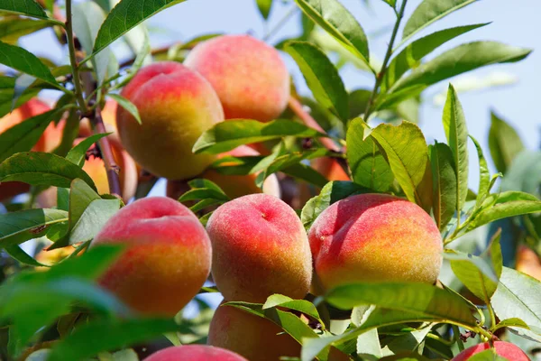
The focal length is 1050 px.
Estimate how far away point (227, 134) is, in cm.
67.7
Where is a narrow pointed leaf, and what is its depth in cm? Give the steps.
Pixel: (457, 143)
Endpoints: (450, 84), (459, 213)
Apparent span = √((459 − 450)² + (213 − 84)²) = 129 px
Real span ≈ 7.5 cm
Distance from the camera = focal length × real span ÷ apparent span = 1050 × 7.5 ÷ 129 = 61.0 cm
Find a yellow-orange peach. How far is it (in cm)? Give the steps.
Pixel: (375, 242)
Endpoints: (309, 240), (442, 243)
Apparent span = √((442 − 309)² + (243 − 240)²) = 133 px
Real span ≈ 7.1 cm
Distance from the camera = focal length × real span ÷ apparent span = 1050 × 7.1 ÷ 133 = 56.1 cm
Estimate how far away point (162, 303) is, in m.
0.498
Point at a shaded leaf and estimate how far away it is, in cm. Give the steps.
Pixel: (320, 77)
Endpoints: (296, 41), (348, 116)
Apparent span = √((348 − 296)² + (116 − 41)²) = 91 px
Real span ≈ 6.1 cm
Distance from the camera = focal length × real span ÷ apparent span = 1050 × 6.1 ÷ 91 = 70.4 cm
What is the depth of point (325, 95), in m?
0.712
